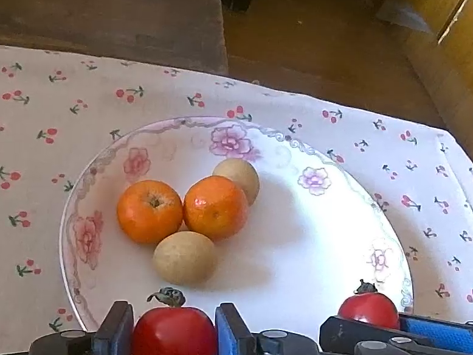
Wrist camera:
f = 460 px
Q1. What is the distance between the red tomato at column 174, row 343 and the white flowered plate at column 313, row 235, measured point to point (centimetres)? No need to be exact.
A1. 16 centimeters

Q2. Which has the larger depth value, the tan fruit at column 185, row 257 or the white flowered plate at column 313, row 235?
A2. The white flowered plate

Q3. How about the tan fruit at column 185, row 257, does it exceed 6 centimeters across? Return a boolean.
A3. False

